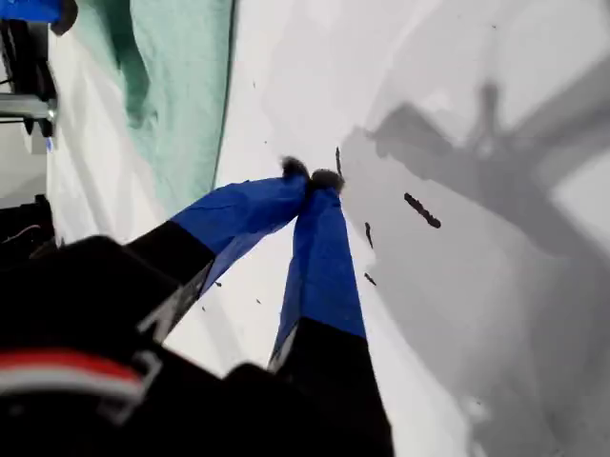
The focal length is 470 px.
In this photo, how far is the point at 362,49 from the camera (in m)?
0.14

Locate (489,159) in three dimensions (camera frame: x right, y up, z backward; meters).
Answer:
(0.045, 0.017, -0.113)

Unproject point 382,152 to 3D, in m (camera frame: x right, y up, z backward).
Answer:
(0.024, 0.023, -0.140)

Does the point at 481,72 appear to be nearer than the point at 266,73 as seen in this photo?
Yes

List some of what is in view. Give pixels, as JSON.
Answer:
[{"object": "shirt", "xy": [181, 85]}]

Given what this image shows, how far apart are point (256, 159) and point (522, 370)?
0.421ft

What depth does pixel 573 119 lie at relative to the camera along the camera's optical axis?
0.10 meters

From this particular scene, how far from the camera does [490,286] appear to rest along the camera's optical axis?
120 mm

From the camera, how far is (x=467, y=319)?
12.8cm

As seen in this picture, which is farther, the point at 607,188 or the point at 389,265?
the point at 389,265

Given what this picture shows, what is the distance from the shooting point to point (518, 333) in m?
0.12

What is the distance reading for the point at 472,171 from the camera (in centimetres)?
11.8

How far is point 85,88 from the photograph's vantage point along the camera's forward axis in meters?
0.45

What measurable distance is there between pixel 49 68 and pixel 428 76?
0.62m

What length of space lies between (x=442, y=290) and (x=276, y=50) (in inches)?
4.13

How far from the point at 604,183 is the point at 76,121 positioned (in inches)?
20.57

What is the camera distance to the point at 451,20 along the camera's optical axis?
114mm
